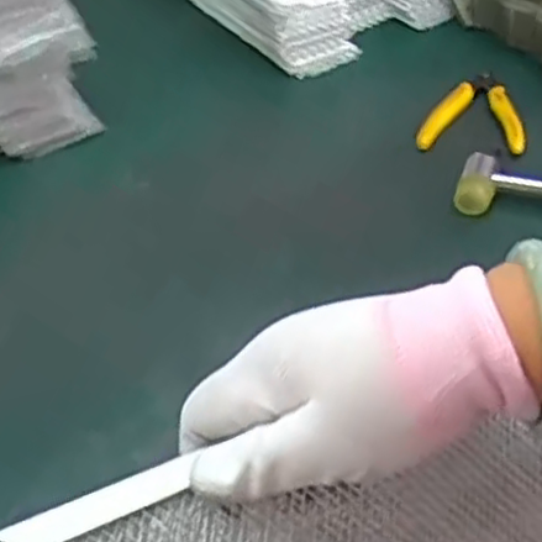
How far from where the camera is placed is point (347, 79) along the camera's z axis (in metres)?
0.71

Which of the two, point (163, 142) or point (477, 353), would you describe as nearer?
point (477, 353)

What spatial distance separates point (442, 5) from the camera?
0.75 metres

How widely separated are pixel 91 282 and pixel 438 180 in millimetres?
262

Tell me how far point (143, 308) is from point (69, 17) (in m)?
0.23

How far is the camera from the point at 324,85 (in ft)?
2.33

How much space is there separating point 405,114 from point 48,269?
0.31 metres

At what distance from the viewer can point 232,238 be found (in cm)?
62.1

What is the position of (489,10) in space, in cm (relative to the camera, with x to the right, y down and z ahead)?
(19.4, -23.1, 72.6)

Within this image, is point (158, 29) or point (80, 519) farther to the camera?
point (158, 29)

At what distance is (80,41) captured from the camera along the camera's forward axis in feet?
2.08

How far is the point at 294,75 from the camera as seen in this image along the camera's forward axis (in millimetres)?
726

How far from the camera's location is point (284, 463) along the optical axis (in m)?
0.29

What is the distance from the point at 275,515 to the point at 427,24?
57.4cm

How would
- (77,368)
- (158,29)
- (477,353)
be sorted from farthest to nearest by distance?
1. (158,29)
2. (77,368)
3. (477,353)

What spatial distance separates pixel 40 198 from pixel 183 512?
0.40 m

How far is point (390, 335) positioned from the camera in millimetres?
290

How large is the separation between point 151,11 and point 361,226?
34.5 centimetres

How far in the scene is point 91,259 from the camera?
2.031ft

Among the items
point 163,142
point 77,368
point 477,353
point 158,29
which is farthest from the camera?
point 158,29

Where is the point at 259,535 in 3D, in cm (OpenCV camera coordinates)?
(-0.4, 9.7, 31.3)

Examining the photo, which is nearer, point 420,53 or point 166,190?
point 166,190

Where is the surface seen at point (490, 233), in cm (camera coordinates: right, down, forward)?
(15.5, -2.6, 58.3)
